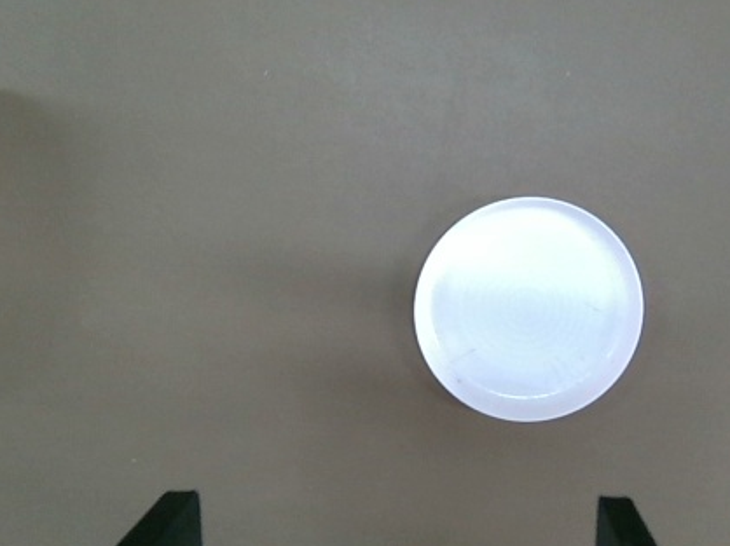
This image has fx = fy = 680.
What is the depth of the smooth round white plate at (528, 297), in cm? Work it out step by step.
True span: about 18.5 cm
Opposite edges: (427, 259), (629, 359)
Span in the image = sqrt((629 - 427)^2 + (359 - 259)^2) = 225 px
Distance = focal length * true span / span in the image = 680 * 18.5 / 225 = 55.9 cm
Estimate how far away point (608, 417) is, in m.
0.57
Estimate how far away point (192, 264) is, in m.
0.56
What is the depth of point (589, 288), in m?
0.55
